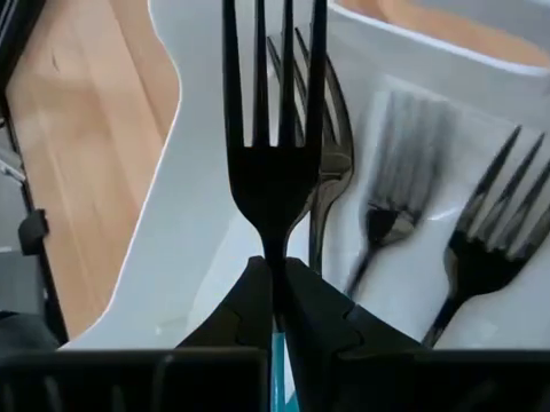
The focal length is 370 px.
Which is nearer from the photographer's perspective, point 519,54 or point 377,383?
point 377,383

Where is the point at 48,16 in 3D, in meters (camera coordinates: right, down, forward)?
(-0.199, -0.167, 0.309)

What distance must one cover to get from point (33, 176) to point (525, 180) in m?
0.379

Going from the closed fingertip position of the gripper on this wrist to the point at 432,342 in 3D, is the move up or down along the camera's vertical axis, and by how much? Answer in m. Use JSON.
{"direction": "down", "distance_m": 0.031}

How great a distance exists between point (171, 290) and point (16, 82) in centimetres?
30.8

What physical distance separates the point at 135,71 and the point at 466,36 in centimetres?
19.3

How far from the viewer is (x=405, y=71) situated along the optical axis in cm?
14.1

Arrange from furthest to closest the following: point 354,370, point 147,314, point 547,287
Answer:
point 147,314, point 547,287, point 354,370

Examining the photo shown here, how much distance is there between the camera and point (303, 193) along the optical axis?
0.094 m

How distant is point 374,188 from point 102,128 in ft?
0.682

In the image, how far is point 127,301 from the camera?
0.180 m

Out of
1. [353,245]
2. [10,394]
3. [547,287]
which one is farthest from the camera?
[353,245]

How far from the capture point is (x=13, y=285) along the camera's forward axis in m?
0.585

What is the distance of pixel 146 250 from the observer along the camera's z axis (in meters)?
0.182

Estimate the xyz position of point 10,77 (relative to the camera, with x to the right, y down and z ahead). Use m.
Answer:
(-0.274, -0.134, 0.363)

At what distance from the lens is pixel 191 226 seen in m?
0.194

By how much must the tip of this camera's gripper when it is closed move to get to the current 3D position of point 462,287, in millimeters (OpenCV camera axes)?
(63, 9, 24)

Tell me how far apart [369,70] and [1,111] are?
40.0 centimetres

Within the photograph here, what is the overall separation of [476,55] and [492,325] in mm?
90

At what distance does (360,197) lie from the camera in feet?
0.504

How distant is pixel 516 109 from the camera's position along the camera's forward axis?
0.403ft

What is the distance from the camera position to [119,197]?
0.836 ft

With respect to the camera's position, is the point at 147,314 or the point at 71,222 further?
the point at 71,222

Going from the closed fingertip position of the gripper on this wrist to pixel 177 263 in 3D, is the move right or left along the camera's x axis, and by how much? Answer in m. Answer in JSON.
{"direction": "left", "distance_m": 0.055}

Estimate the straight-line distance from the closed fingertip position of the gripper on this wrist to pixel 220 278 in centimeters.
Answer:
9.8

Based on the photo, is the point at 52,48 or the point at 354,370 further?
the point at 52,48

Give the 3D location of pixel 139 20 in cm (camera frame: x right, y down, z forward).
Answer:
(-8.9, -12.1, 23.5)
